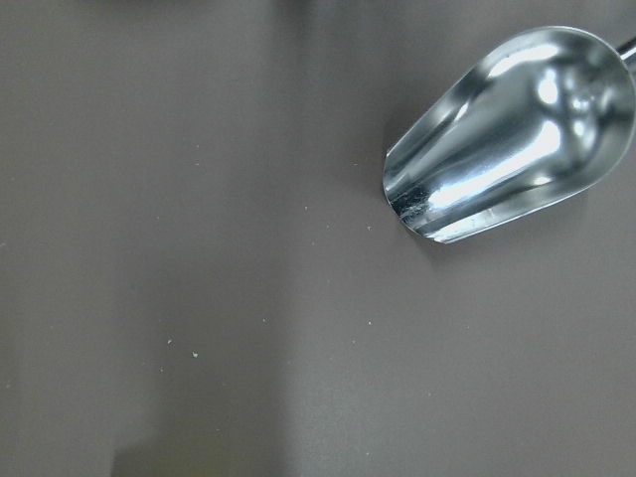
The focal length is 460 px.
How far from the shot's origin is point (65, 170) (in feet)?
1.01

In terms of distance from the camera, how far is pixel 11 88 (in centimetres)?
30.7

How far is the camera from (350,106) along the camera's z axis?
30.6 cm

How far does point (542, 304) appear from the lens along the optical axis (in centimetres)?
30.7

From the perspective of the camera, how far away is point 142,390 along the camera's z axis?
0.31 metres

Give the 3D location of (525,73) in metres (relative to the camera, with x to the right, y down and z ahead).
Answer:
(0.127, -0.100, 0.280)

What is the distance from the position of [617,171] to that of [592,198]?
0.03 m

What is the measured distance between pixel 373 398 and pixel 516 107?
20.8cm

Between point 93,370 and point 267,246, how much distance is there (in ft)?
0.47

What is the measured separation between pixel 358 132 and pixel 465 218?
0.09 m

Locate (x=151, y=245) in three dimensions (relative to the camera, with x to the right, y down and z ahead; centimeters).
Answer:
(-11.2, 0.6, 30.8)

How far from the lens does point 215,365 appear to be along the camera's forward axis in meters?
0.31

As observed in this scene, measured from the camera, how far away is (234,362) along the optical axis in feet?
1.01

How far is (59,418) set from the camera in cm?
30.8
